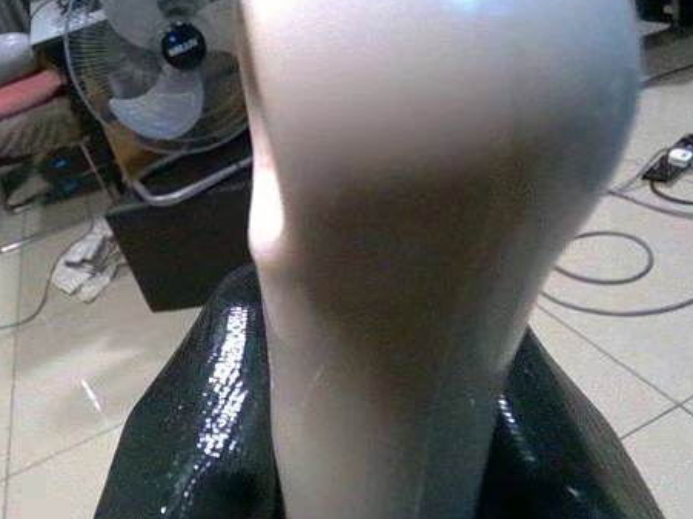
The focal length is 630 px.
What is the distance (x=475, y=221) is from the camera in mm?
64

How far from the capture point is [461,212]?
0.063 metres

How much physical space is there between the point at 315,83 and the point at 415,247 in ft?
0.064

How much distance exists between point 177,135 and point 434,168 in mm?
1349

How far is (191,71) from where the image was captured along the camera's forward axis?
1279 millimetres

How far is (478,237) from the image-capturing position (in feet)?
0.214

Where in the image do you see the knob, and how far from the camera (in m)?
[431, 168], 0.059 m

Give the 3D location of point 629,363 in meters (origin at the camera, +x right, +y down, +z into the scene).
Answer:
(0.478, 0.176, 1.112)

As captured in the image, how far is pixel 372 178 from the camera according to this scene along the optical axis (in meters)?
0.060

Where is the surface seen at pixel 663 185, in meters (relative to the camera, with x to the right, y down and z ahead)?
(0.736, -0.175, 1.511)

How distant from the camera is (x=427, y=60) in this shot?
57 mm

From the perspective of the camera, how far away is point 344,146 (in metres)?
0.060

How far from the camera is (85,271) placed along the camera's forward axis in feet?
5.750
